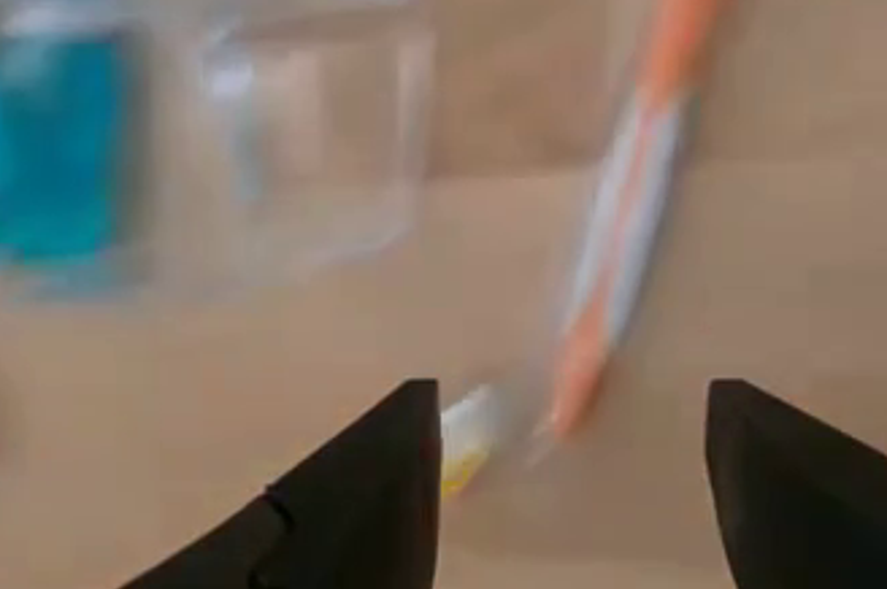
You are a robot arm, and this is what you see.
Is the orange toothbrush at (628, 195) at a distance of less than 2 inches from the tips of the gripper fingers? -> No
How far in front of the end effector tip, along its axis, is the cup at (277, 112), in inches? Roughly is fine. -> 5 inches
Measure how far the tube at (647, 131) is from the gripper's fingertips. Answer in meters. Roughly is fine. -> 0.09 meters
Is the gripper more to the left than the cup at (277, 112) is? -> No
